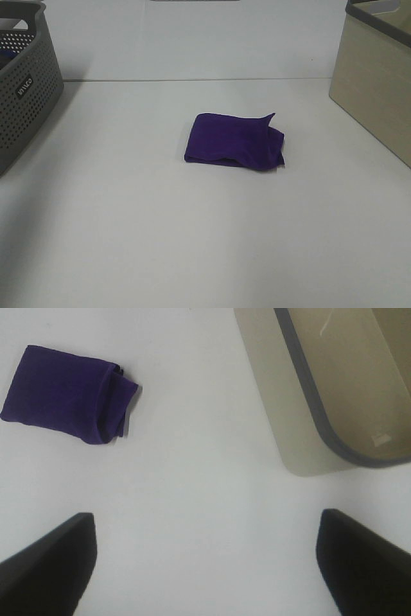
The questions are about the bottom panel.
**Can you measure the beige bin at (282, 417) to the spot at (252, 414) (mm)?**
80 millimetres

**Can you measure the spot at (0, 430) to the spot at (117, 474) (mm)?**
154 millimetres

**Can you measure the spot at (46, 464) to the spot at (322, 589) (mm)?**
348 millimetres

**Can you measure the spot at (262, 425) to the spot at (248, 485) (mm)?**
77 millimetres

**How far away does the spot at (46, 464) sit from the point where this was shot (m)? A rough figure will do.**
0.47 metres

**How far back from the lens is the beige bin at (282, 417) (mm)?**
402 millimetres

